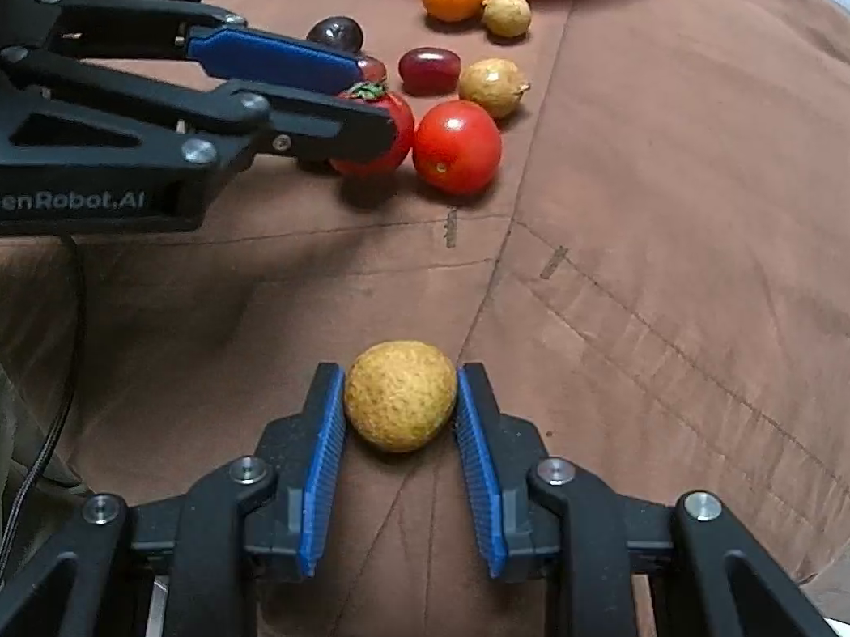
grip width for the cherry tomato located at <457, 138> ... 3.0 cm
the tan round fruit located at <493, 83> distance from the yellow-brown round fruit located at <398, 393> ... 12.9 cm
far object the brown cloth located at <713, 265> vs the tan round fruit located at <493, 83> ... The tan round fruit
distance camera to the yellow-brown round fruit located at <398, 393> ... 10.8 cm
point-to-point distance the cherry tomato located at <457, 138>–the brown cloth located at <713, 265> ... 10.0 cm
